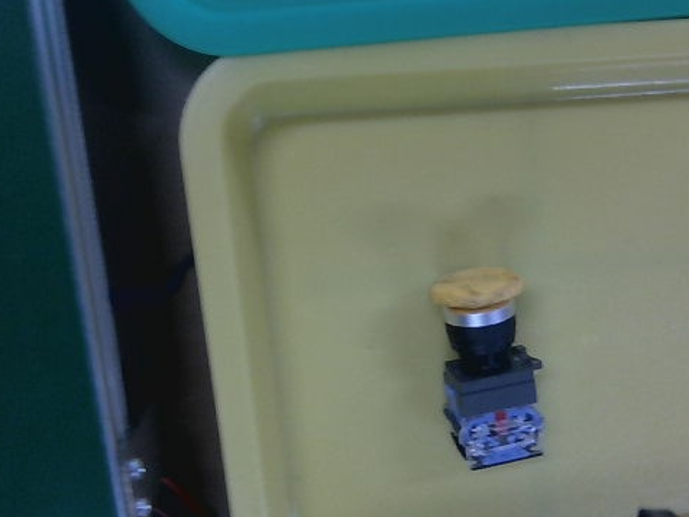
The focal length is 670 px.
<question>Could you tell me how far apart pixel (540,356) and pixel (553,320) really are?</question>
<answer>1.7 cm</answer>
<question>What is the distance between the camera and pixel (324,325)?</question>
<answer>28.6 cm</answer>
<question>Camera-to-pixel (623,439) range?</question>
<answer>30.2 cm</answer>
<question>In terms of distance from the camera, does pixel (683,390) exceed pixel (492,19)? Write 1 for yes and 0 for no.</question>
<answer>1</answer>
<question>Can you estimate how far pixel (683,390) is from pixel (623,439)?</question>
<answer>3.6 cm</answer>
